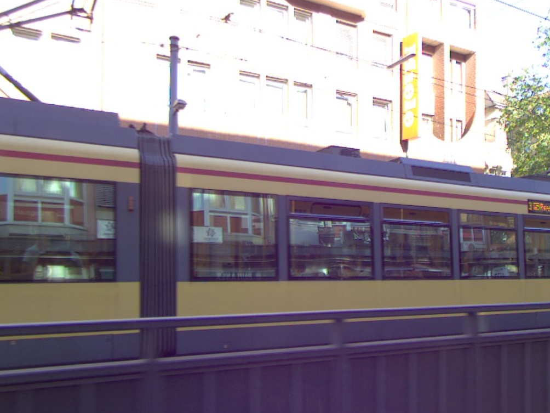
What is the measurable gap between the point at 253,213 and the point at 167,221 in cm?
340

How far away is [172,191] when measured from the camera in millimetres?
7700

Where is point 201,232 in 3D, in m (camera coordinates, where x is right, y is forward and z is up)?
(-1.33, 10.10, -0.47)

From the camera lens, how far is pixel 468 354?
8.73m

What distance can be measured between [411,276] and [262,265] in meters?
2.74

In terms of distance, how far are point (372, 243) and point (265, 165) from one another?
223 cm

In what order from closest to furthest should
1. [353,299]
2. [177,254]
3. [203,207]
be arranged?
[177,254] < [353,299] < [203,207]

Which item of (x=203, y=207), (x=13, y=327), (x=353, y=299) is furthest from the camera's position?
(x=203, y=207)

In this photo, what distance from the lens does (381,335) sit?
349 inches

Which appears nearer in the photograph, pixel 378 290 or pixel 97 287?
pixel 97 287

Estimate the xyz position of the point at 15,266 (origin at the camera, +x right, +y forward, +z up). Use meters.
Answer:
(-3.11, 6.74, -0.71)

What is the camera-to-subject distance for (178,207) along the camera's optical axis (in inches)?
300

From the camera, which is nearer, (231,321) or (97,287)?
(97,287)

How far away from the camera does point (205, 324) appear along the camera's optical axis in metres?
7.58

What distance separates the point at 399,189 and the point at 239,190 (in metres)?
3.00

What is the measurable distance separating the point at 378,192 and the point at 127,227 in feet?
13.8

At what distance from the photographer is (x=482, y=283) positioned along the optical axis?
9.99m

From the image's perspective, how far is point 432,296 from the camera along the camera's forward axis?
941cm

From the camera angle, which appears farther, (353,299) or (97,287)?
(353,299)

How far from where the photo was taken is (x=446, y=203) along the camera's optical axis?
9831 mm

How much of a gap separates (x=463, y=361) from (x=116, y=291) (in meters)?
5.22

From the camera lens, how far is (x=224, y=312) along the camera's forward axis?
7698 mm

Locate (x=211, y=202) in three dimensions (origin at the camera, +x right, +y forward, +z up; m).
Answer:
(-1.17, 10.22, 0.07)
